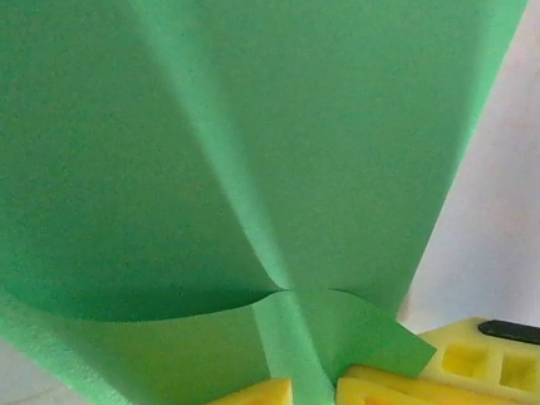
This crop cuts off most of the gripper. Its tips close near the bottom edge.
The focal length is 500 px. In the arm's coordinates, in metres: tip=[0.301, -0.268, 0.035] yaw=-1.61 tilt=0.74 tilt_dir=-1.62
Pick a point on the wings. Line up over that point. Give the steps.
Wings: pixel (230, 132)
Going straight down, the gripper lands at: (276, 372)
Error right in the picture: about -0.003 m
Error up in the picture: about 0.050 m
Picture right, in the arm's axes = (cos(yaw), sin(yaw)) = (cos(-1.61), sin(-1.61)) = (-0.039, -0.999)
Picture up, in the arm's axes = (-sin(yaw), cos(yaw)) = (0.999, -0.039)
Move = error right * picture right + error up * picture up = -0.003 * (-0.039, -0.999) + 0.050 * (0.999, -0.039) = (0.050, 0.001) m
Goal = tip + move = (0.301, -0.268) + (0.050, 0.001) = (0.351, -0.267) m
Distance to move = sqrt(0.050^2 + 0.001^2) = 0.050 m
Lined up before the move (within 0.02 m)? 0.050 >= 0.02, so no
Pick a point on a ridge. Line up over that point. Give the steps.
Ridge: pixel (303, 346)
Going straight down, the gripper lands at: (276, 372)
Error right in the picture: about 0.009 m
Error up in the picture: about 0.000 m
Picture right, in the arm's axes = (cos(yaw), sin(yaw)) = (cos(-1.61), sin(-1.61)) = (-0.039, -0.999)
Picture up, in the arm's axes = (-sin(yaw), cos(yaw)) = (0.999, -0.039)
Move = error right * picture right + error up * picture up = 0.009 * (-0.039, -0.999) + 0.000 * (0.999, -0.039) = (0.000, -0.009) m
Goal = tip + move = (0.301, -0.268) + (0.000, -0.009) = (0.301, -0.277) m
Distance to move = sqrt(0.000^2 + (-0.009)^2) = 0.009 m
Lined up before the move (within 0.02 m)? 0.009 < 0.02, so yes
